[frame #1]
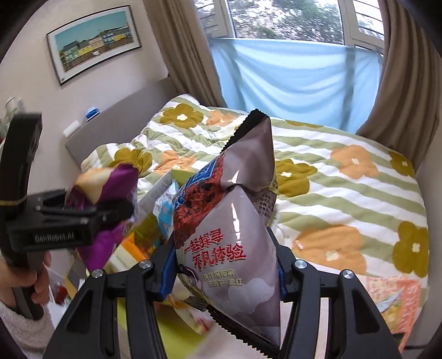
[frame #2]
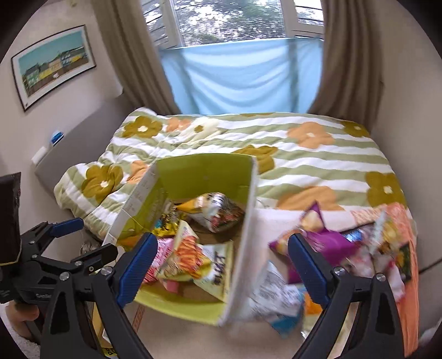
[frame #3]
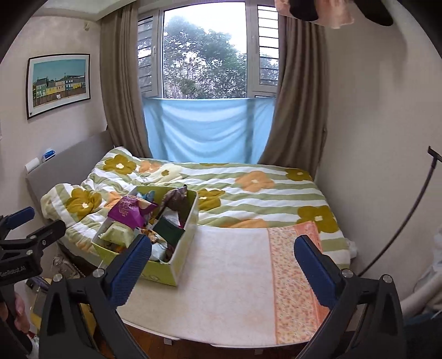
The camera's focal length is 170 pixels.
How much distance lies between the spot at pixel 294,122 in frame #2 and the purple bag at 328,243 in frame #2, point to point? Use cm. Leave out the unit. 76.7
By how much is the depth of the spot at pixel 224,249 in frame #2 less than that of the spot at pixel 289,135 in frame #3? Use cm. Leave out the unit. 93.1
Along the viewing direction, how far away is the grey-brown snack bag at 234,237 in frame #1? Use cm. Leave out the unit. 7.3
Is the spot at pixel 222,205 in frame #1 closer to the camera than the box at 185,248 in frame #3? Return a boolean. true
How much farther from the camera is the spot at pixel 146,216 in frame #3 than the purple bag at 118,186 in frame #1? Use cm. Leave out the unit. 25.2
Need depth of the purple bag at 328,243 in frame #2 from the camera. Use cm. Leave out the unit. 18.2
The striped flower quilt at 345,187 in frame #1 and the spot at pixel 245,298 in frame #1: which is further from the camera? striped flower quilt at 345,187 in frame #1
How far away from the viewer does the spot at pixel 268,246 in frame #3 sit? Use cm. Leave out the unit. 42.5
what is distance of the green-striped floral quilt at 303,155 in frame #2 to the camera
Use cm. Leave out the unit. 62.4
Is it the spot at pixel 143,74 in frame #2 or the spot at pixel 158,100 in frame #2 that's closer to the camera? spot at pixel 143,74 in frame #2
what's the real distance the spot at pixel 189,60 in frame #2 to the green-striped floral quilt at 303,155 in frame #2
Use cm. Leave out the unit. 100.6
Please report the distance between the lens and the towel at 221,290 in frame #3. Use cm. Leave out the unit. 31.8
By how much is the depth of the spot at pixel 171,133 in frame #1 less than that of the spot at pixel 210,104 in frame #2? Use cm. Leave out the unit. 32.3
